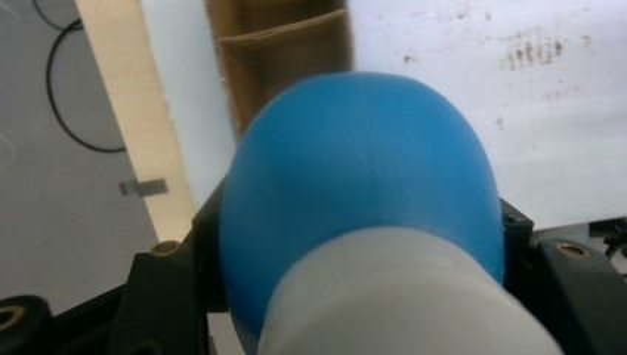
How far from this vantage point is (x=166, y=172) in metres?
0.455

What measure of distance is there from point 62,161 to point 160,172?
970mm

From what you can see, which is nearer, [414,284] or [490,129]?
[414,284]

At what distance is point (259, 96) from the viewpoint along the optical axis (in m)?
0.356

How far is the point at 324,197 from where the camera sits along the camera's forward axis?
0.246 ft

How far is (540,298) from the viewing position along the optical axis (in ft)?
0.251

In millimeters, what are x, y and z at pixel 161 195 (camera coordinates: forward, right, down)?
(467, -222, 26)

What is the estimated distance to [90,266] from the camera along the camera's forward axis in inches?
49.51

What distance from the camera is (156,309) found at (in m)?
0.065

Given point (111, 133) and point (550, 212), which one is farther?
point (111, 133)

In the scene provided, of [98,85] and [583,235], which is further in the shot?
[98,85]

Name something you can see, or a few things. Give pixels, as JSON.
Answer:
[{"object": "cardboard divider", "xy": [286, 36]}]

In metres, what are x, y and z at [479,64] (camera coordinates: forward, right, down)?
(0.388, 0.202, -0.138)

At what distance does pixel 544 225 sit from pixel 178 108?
0.523 meters

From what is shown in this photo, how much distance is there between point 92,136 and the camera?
1114 millimetres

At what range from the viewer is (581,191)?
43.0cm

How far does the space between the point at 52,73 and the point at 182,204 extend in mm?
980

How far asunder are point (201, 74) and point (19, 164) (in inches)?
46.74
